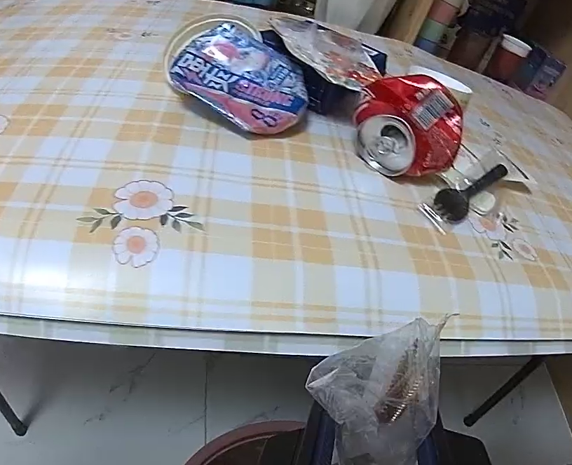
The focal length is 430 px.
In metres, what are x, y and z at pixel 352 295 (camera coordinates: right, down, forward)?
(0.039, 0.037, 0.247)

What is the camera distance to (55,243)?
0.722 feet

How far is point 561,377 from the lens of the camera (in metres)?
0.822

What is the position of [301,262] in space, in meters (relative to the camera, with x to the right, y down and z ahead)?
(0.009, 0.017, 0.251)

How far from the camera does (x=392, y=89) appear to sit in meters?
0.357

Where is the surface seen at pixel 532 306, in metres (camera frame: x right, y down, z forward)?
(0.182, 0.052, 0.280)

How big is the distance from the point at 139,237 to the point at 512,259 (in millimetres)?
272

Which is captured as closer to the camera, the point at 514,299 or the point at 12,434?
the point at 514,299

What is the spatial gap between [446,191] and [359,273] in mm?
126

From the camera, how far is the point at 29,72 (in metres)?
0.353

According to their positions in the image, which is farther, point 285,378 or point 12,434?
point 285,378

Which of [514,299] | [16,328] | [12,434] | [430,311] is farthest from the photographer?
[12,434]

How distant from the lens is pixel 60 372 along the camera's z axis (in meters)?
0.641

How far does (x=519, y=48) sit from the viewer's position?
0.726 metres

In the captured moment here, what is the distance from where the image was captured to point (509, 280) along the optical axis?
28.7 centimetres

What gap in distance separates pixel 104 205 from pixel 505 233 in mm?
308

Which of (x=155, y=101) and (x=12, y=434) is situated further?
(x=12, y=434)

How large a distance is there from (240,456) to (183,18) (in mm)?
545

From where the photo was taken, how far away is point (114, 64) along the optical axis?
0.389 metres

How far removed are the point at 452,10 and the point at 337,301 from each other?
69.1cm

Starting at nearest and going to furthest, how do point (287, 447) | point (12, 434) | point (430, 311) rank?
point (287, 447) → point (430, 311) → point (12, 434)

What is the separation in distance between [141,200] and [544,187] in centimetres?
42.2

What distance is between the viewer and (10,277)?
0.206m
